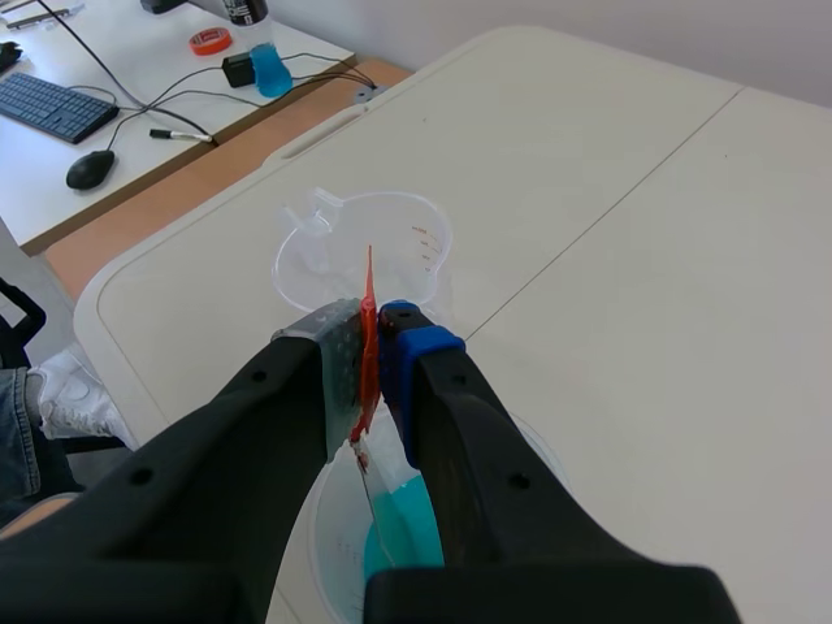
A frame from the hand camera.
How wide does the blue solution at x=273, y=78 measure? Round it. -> Width-wise, the blue solution at x=273, y=78 comes in at 6 centimetres.
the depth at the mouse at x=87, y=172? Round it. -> Looking through the camera, the mouse at x=87, y=172 is about 86 centimetres away.
